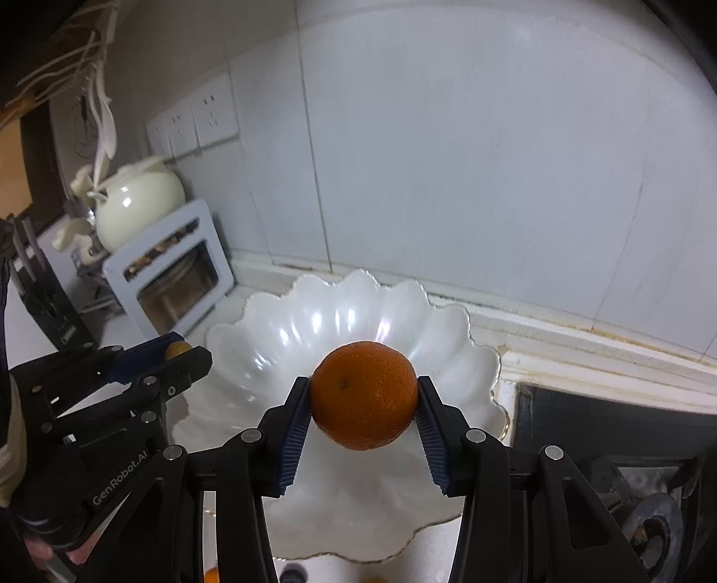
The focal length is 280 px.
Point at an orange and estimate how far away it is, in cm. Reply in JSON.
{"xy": [364, 389], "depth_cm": 9.7}
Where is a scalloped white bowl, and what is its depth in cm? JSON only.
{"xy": [352, 505], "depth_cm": 18.0}
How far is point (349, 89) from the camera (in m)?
0.201
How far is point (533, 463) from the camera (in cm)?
6.3
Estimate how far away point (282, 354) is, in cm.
29.8
